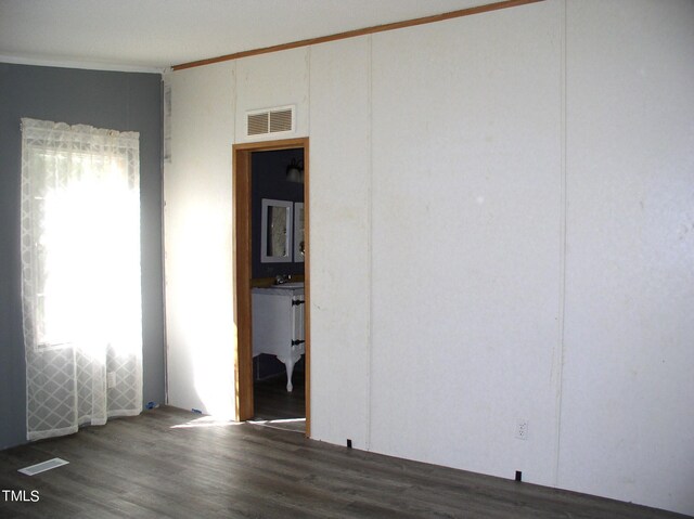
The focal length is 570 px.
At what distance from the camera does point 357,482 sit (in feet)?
11.4

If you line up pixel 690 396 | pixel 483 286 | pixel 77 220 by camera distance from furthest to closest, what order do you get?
pixel 77 220 > pixel 483 286 > pixel 690 396

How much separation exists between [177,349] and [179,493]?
1846 millimetres

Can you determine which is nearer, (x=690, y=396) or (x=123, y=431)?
(x=690, y=396)

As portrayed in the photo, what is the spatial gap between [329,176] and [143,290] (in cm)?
201

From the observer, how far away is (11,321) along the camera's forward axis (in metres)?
4.01

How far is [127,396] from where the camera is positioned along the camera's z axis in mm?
4707

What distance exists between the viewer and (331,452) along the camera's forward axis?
13.0 feet

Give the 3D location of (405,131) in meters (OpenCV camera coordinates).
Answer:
(0.39, -0.86, 3.81)

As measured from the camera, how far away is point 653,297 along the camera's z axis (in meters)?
3.12

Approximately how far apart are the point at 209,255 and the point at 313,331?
1201 millimetres

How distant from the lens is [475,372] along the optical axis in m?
3.61

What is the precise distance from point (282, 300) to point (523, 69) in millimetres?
3062

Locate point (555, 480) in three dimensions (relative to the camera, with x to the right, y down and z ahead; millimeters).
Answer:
(1236, 1310, 3361)

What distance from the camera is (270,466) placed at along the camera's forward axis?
12.2 ft

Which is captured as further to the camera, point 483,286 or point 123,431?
point 123,431

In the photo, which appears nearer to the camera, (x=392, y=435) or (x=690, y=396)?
(x=690, y=396)

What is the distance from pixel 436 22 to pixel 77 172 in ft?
9.34

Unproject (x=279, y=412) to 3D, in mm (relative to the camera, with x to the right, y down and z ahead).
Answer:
(-584, 1317, 4891)

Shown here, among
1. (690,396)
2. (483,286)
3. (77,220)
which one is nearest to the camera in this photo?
(690,396)

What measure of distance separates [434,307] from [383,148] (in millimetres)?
1133

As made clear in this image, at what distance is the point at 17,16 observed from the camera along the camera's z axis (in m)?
3.34

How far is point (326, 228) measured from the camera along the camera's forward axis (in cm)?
416
